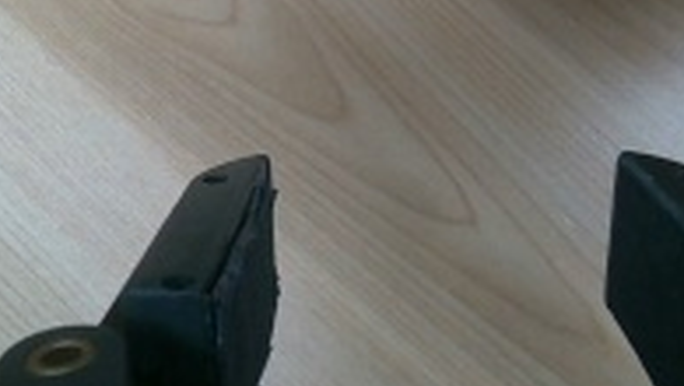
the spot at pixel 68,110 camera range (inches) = 7.4
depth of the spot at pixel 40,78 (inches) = 7.5
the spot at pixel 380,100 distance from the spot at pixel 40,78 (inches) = 3.3
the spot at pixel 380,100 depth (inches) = 7.3
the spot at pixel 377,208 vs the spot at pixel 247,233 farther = spot at pixel 377,208
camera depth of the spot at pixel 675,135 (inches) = 7.0
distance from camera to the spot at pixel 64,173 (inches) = 7.3
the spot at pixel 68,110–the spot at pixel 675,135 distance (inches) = 5.8
